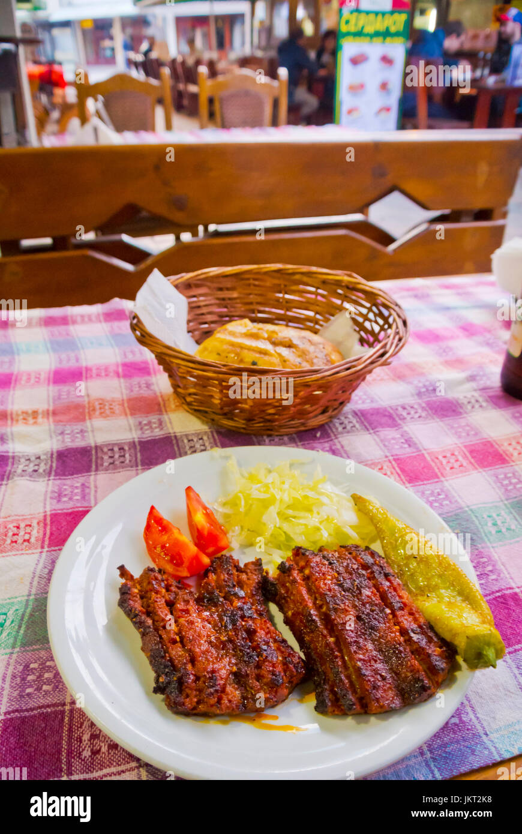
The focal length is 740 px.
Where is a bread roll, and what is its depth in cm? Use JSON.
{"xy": [267, 347], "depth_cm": 59.1}
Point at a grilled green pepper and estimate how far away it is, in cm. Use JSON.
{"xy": [438, 588], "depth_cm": 43.9}
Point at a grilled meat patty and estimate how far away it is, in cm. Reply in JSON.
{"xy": [359, 630], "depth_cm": 41.2}
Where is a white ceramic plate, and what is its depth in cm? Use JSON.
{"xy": [128, 669], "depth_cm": 40.5}
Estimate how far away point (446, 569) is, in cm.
44.5
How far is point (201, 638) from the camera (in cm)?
41.2
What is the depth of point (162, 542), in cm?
46.7
